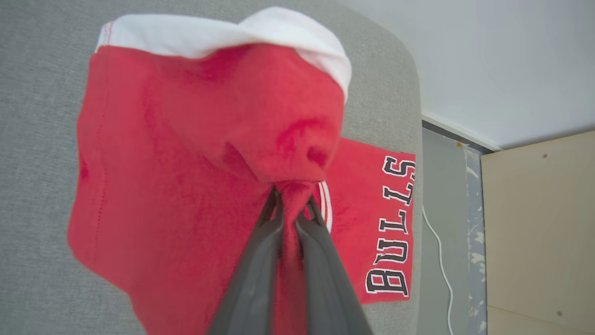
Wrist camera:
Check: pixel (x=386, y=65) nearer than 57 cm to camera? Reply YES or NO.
YES

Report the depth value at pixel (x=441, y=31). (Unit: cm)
Its depth is about 44.5 cm.

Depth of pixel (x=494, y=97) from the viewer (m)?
It's roughly 0.598 m from the lens.

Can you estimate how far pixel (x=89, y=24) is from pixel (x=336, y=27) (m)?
0.266 m or so.

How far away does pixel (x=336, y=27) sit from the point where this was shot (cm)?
30.0 cm from the camera.

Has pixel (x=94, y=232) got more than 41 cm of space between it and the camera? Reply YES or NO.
NO

